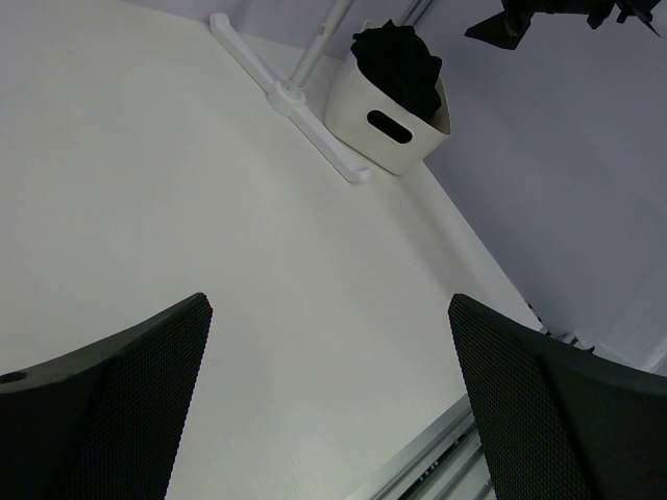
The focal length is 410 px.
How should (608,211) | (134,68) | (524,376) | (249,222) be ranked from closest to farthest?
1. (524,376)
2. (249,222)
3. (134,68)
4. (608,211)

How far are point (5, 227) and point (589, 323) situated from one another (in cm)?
88.1

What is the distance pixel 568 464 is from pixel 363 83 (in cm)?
61.7

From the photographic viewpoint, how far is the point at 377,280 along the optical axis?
0.544 meters

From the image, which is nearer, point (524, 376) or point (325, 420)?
point (524, 376)

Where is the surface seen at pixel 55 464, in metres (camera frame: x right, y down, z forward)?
(-0.047, 0.035, 0.068)

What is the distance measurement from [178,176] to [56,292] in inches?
7.30

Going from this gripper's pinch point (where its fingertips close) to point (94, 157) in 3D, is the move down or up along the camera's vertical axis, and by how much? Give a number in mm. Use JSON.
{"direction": "up", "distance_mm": 116}

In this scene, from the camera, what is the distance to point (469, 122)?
85.6 centimetres

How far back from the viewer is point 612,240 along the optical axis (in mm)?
718

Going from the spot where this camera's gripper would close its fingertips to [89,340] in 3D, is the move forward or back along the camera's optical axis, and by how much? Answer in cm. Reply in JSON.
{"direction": "forward", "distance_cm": 16.0}

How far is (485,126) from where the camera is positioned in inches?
32.90

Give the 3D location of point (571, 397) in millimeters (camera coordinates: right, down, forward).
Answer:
(44, 26, 74)

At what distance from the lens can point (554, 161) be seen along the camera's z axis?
758 mm

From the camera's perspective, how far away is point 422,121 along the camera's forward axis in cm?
63.8

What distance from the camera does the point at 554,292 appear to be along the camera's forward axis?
795 millimetres

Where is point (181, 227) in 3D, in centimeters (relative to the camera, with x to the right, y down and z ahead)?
(-15.7, -2.7, 41.5)

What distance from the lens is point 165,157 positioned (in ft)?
1.496

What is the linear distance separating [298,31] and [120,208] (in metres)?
0.577

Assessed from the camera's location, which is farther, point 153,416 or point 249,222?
point 249,222

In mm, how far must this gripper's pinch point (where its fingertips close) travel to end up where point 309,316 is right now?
300

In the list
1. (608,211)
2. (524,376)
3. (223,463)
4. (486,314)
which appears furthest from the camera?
(608,211)

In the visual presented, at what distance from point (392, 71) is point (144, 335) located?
0.636 metres

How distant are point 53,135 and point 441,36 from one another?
0.776 metres

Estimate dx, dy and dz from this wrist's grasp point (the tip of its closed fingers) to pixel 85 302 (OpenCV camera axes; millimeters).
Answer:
(-198, 20, 174)

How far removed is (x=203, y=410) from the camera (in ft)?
1.074

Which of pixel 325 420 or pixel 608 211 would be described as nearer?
pixel 325 420
